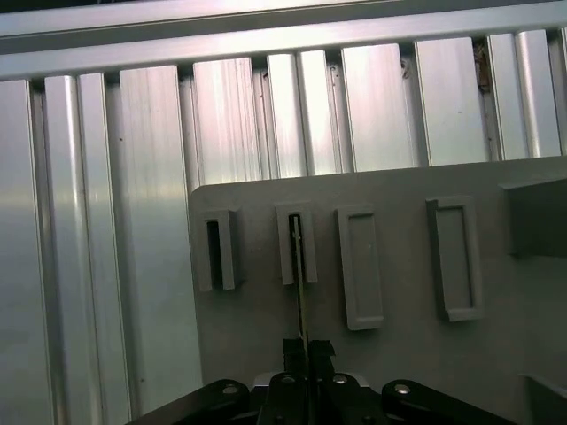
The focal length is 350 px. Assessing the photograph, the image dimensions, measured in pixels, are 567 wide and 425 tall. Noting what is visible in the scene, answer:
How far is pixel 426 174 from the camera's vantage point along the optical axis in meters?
0.176

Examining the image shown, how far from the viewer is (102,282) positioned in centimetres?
18.3

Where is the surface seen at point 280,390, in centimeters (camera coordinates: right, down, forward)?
(0.0, 5.2, 10.4)

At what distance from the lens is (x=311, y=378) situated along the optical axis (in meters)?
0.126

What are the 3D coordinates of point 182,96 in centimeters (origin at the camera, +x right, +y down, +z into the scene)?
(-5.4, -6.6, 19.0)

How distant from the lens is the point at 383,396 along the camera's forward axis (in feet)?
0.350

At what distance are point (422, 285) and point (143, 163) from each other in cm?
15.6

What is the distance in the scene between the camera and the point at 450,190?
0.575ft

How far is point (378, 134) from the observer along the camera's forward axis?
18.5 cm

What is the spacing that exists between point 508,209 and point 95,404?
233 mm

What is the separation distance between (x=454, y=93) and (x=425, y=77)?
0.017 meters

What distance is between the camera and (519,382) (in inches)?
6.78

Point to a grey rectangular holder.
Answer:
[285, 257]

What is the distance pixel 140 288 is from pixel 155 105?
0.097m

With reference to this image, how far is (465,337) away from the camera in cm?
17.3
